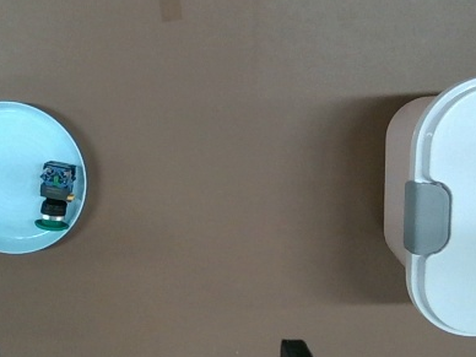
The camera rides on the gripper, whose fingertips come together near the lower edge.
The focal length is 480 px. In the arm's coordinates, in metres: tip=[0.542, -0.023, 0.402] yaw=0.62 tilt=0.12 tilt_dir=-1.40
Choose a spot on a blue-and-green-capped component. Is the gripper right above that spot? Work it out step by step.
Blue-and-green-capped component: pixel (57, 193)
Going straight down, the gripper lands at: (182, 154)
Gap right in the image ~ -0.144 m
Gap up in the image ~ -0.038 m
Image right, in the arm's axes = (cos(yaw), sin(yaw)) = (cos(0.62), sin(0.62)) = (0.814, 0.581)
Image up, in the arm's axes = (-sin(yaw), cos(yaw)) = (-0.581, 0.814)
Move = gap right * image right + gap up * image up = -0.144 * (0.814, 0.581) + (-0.038) * (-0.581, 0.814) = (-0.095, -0.115) m
Goal = tip + move = (0.542, -0.023) + (-0.095, -0.115) = (0.447, -0.138) m
Distance to move = sqrt((-0.095)**2 + (-0.115)**2) = 0.149 m
Lined up (within 0.02 m)? 0.149 >= 0.02, so no
